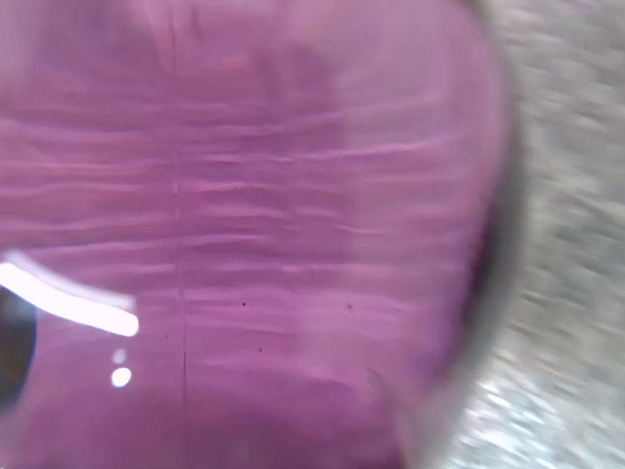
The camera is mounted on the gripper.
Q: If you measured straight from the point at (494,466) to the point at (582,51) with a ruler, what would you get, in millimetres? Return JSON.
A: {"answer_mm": 133}
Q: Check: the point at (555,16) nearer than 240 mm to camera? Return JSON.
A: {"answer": true}
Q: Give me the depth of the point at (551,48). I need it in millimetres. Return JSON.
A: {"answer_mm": 163}
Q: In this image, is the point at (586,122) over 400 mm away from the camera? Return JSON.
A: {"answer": false}
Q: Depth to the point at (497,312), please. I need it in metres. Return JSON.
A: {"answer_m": 0.166}
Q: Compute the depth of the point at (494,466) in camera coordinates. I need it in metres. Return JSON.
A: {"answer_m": 0.164}
